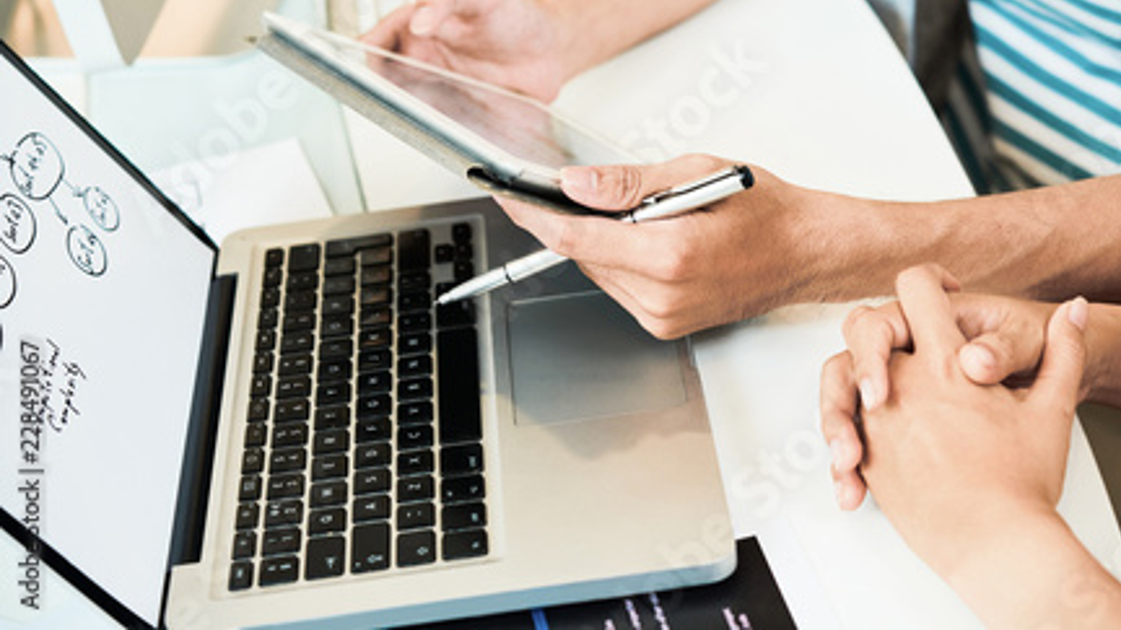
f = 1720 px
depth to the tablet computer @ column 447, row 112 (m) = 0.909
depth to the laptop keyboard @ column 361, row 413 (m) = 0.893
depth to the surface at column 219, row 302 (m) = 0.957
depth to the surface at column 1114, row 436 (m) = 1.048
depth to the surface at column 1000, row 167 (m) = 1.299
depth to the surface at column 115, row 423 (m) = 0.832
